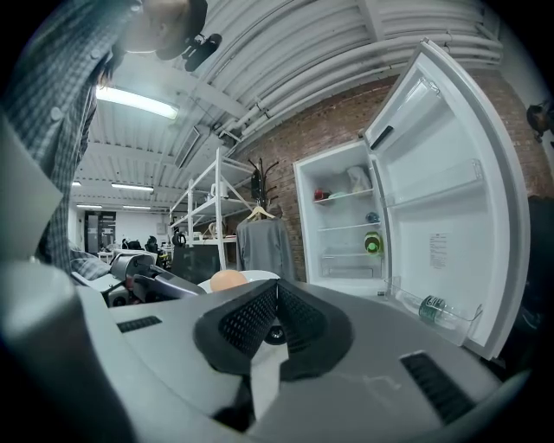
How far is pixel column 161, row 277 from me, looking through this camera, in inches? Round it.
around 5 inches

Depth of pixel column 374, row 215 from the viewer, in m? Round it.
around 0.72 meters

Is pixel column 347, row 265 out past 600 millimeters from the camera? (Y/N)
Y

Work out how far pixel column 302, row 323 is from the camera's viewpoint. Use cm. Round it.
around 7 centimeters

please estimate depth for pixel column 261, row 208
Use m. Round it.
around 1.11 meters

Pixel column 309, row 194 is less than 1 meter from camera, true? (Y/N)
Y

